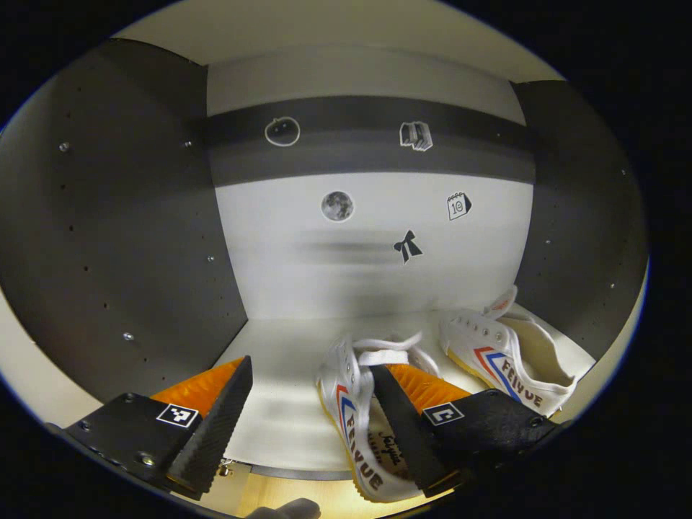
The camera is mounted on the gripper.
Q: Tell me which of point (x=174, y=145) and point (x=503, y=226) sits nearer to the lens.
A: point (x=174, y=145)
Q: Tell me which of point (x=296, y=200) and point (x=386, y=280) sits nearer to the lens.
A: point (x=296, y=200)
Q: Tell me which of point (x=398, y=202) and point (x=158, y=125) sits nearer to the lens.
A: point (x=158, y=125)
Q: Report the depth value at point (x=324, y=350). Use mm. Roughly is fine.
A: 281 millimetres
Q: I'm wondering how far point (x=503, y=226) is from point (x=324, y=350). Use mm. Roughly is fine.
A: 358 millimetres
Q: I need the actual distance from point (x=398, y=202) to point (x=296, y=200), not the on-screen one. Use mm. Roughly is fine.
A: 131 millimetres
